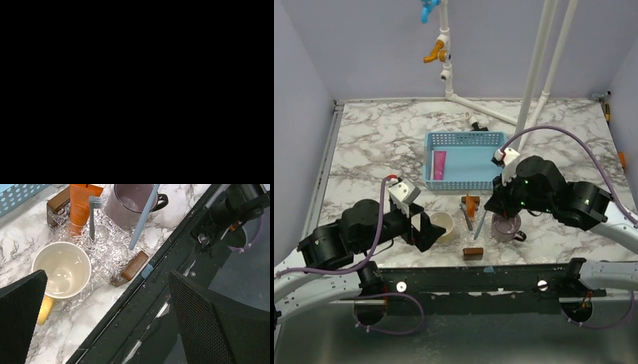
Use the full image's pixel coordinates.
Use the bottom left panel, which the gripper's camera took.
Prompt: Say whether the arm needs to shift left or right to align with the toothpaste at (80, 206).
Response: Left

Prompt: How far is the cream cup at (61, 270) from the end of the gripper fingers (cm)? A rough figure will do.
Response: 24 centimeters

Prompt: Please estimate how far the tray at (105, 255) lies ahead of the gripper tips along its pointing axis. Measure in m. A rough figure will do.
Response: 0.18 meters

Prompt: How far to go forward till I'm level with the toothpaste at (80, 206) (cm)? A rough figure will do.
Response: 17 centimeters

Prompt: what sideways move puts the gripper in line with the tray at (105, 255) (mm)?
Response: Left by 16 millimeters

